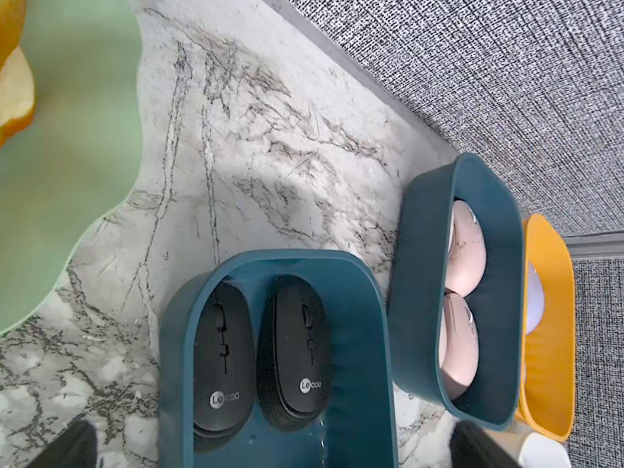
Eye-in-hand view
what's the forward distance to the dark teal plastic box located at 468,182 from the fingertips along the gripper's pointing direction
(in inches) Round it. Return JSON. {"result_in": 13}
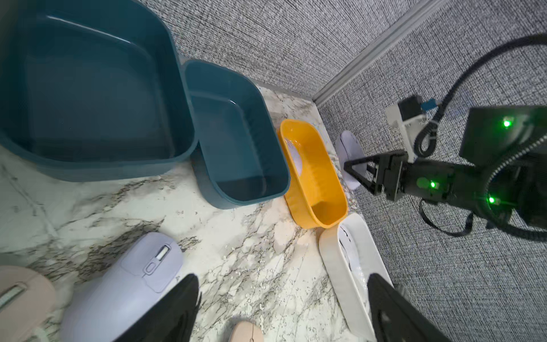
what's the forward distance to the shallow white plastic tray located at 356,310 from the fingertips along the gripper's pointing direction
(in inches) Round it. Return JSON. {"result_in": 6}
